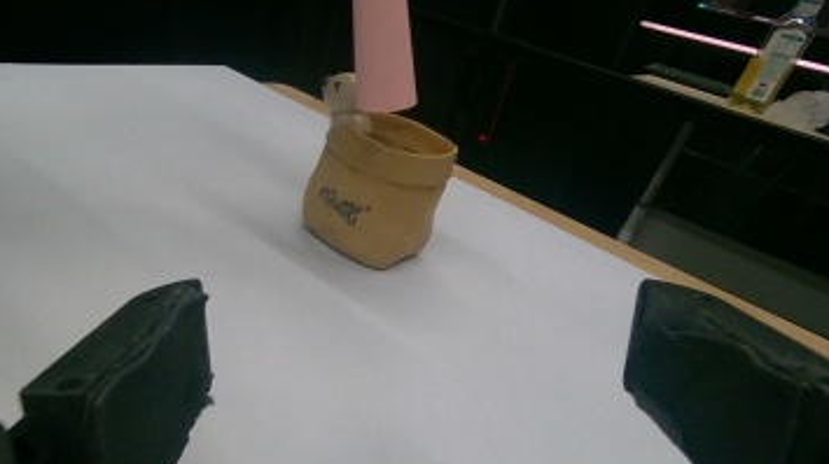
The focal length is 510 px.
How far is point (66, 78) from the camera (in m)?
0.475
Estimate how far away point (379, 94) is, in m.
0.253
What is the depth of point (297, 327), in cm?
25.2
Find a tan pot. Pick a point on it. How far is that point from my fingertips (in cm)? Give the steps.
Where the fingertips would meet: pixel (415, 300), depth: about 11.2 cm
Tan pot: pixel (381, 176), depth: about 28.4 cm
Ahead = object depth - fingertip depth = 28.4 - 11.2 = 17.2 cm
Right of the fingertips: about -0.5 cm
Down from the fingertips: about -5.9 cm
Total distance = sqrt(ahead^2 + right^2 + down^2) = sqrt(17.2^2 + (-0.5)^2 + (-5.9)^2) = 18.2 cm
